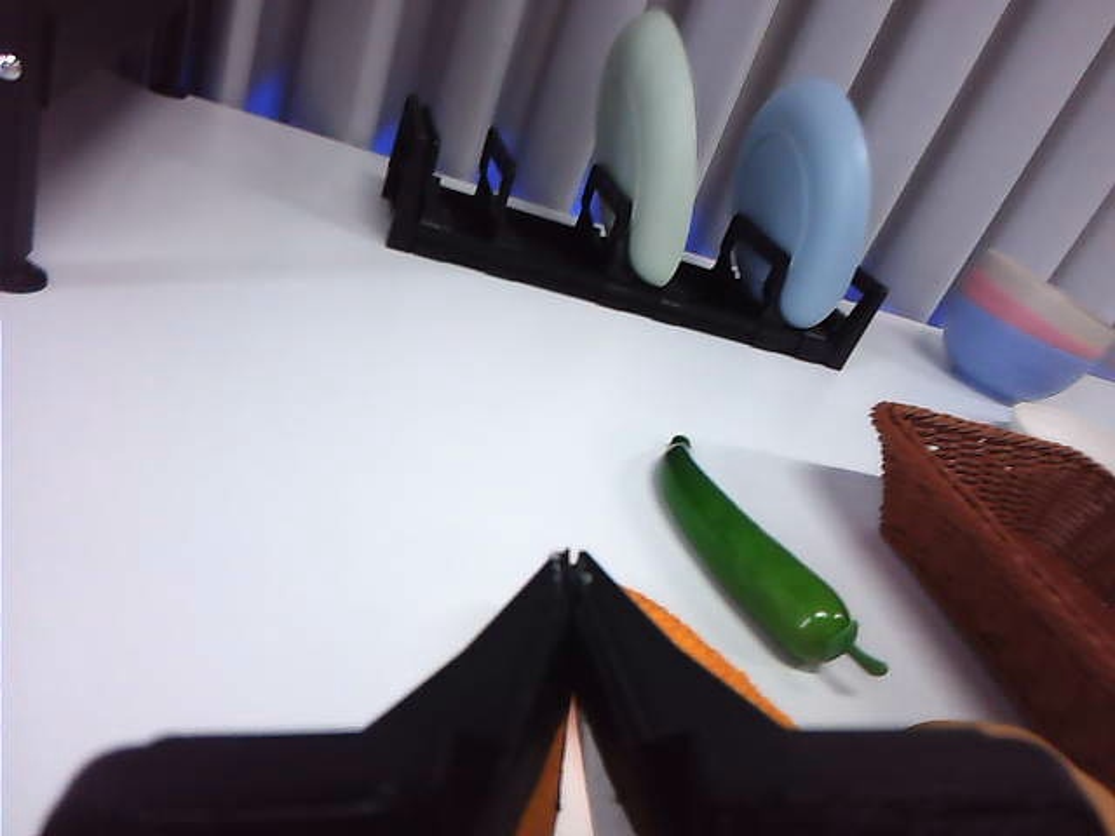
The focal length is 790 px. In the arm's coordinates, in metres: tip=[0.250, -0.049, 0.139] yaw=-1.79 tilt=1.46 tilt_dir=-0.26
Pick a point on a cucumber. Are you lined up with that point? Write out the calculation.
Cucumber: pixel (753, 558)
Going straight down, the gripper lands: below the picture
Gap right in the picture: about 0.119 m
Gap up in the picture: about 0.174 m
Picture right, in the arm's axes = (cos(yaw), sin(yaw)) = (cos(-1.79), sin(-1.79)) = (-0.217, -0.976)
Picture up, in the arm's axes = (-sin(yaw), cos(yaw)) = (0.976, -0.217)
Move = gap right * picture right + gap up * picture up = 0.119 * (-0.217, -0.976) + 0.174 * (0.976, -0.217) = (0.144, -0.154) m
Target = tip + move = (0.250, -0.049) + (0.144, -0.154) = (0.394, -0.203) m
Length of the move = sqrt(0.144^2 + (-0.154)^2) = 0.211 m
Lined up (within 0.02 m)? 0.211 >= 0.02, so no
